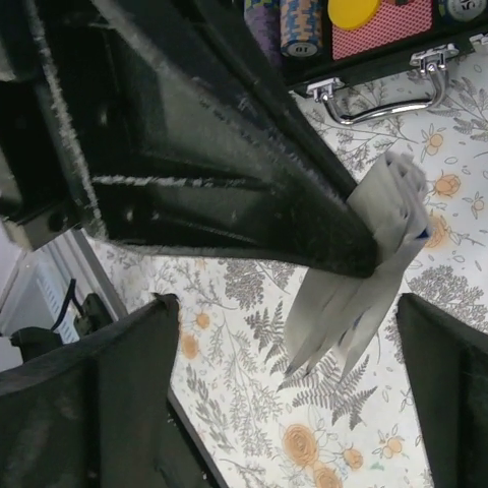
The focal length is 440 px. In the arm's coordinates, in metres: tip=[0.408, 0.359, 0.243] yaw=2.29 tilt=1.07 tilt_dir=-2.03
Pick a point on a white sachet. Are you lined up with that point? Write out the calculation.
White sachet: pixel (342, 304)
Going straight down, the gripper lands at: (466, 288)
Error right in the image ≈ 0.023 m, after correcting for the viewing angle (in raw pixels, the point is left of the landing spot)
Error up in the image ≈ 0.000 m
Image right, in the arm's axes = (cos(yaw), sin(yaw)) = (cos(2.29), sin(2.29)) = (-0.659, 0.752)
Image up, in the arm's axes = (-sin(yaw), cos(yaw)) = (-0.752, -0.659)
Move = error right * image right + error up * image up = 0.023 * (-0.659, 0.752) + 0.000 * (-0.752, -0.659) = (-0.015, 0.017) m
New position = tip + move = (0.408, 0.359) + (-0.015, 0.017) = (0.393, 0.376) m
Length of the move = sqrt((-0.015)^2 + 0.017^2) = 0.023 m
Lined up (within 0.02 m)? 0.023 >= 0.02, so no
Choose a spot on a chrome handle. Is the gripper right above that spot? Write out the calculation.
Chrome handle: pixel (428, 60)
Going straight down, the gripper lands at: (466, 288)
Error right in the image ≈ -0.013 m
Error up in the image ≈ 0.172 m
Image right, in the arm's axes = (cos(yaw), sin(yaw)) = (cos(2.29), sin(2.29)) = (-0.659, 0.752)
Image up, in the arm's axes = (-sin(yaw), cos(yaw)) = (-0.752, -0.659)
Move = error right * image right + error up * image up = -0.013 * (-0.659, 0.752) + 0.172 * (-0.752, -0.659) = (-0.121, -0.123) m
New position = tip + move = (0.408, 0.359) + (-0.121, -0.123) = (0.287, 0.236) m
Length of the move = sqrt((-0.121)^2 + (-0.123)^2) = 0.173 m
Lined up (within 0.02 m)? 0.173 >= 0.02, so no
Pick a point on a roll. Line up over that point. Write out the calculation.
Roll: pixel (294, 36)
Going straight down, the gripper lands at: (466, 288)
Error right in the image ≈ -0.124 m
Error up in the image ≈ 0.221 m
Image right, in the arm's axes = (cos(yaw), sin(yaw)) = (cos(2.29), sin(2.29)) = (-0.659, 0.752)
Image up, in the arm's axes = (-sin(yaw), cos(yaw)) = (-0.752, -0.659)
Move = error right * image right + error up * image up = -0.124 * (-0.659, 0.752) + 0.221 * (-0.752, -0.659) = (-0.084, -0.239) m
New position = tip + move = (0.408, 0.359) + (-0.084, -0.239) = (0.324, 0.120) m
Length of the move = sqrt((-0.084)^2 + (-0.239)^2) = 0.253 m
Lined up to begin with (within 0.02 m)? 0.253 >= 0.02, so no
